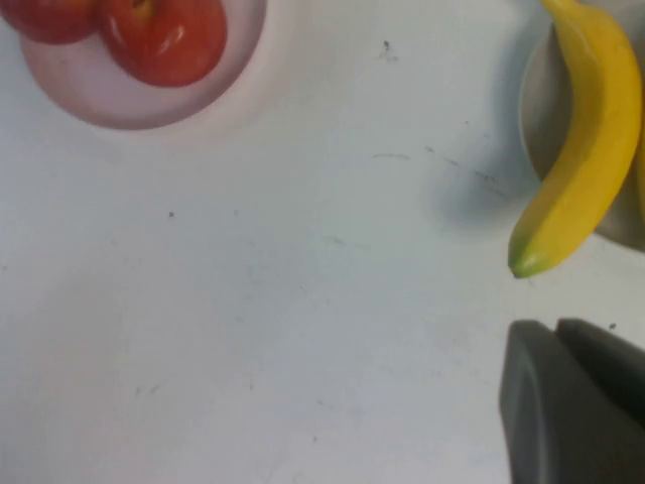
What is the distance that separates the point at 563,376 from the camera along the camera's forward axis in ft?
0.310

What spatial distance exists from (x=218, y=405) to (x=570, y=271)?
250mm

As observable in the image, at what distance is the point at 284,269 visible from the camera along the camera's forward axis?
0.421m

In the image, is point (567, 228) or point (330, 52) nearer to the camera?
point (567, 228)

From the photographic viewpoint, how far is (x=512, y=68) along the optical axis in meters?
0.408

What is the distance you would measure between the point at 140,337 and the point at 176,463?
0.090m

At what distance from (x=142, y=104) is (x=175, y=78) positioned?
66 mm

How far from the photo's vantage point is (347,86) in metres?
0.425

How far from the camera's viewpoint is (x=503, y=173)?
403 millimetres

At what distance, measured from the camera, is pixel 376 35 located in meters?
0.425

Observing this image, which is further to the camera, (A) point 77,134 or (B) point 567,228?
(A) point 77,134

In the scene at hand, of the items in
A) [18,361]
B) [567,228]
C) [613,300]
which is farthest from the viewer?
[18,361]

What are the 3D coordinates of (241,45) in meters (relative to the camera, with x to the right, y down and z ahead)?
(-0.056, -0.148, 0.434)

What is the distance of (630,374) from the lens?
0.313ft

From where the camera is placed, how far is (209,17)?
0.384m

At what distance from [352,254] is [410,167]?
0.232 feet

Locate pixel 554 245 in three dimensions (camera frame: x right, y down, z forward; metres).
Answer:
(0.124, -0.005, 0.326)

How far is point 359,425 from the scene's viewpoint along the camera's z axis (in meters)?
0.404

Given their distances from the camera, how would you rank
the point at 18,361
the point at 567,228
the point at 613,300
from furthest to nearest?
1. the point at 18,361
2. the point at 613,300
3. the point at 567,228

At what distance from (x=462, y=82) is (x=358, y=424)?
0.238 meters

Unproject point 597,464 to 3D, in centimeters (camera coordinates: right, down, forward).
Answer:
(3.3, 2.5, 7.3)

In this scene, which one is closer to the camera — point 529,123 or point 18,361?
point 529,123

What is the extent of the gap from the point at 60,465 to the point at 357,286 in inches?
9.60
